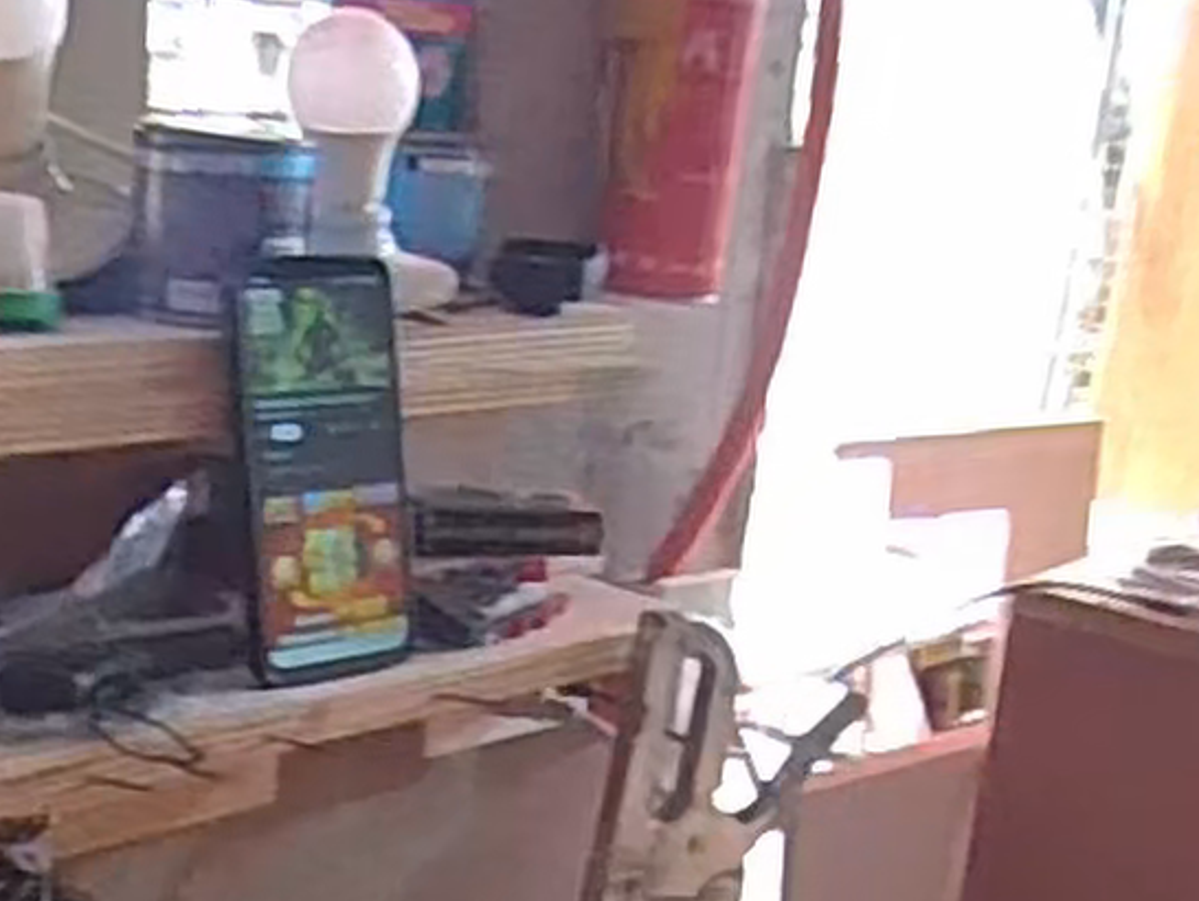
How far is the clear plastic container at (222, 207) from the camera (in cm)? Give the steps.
Edge pixels: (209, 117), (209, 325)
Actual span across the line of sight ≈ 8.3 cm
Span in pixels = 325 − 117 = 208 px
Focal length ≈ 1690 px
Distance = focal length × actual span ÷ span in pixels = 1690 × 8.3 ÷ 208 = 67.4 cm
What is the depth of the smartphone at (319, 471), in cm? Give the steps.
Edge pixels: (306, 255), (336, 679)
Actual span across the line of sight ≈ 16.9 cm
Span in pixels = √((336 − 306)² + (679 − 255)²) = 425 px
Distance = focal length × actual span ÷ span in pixels = 1690 × 16.9 ÷ 425 = 67.2 cm
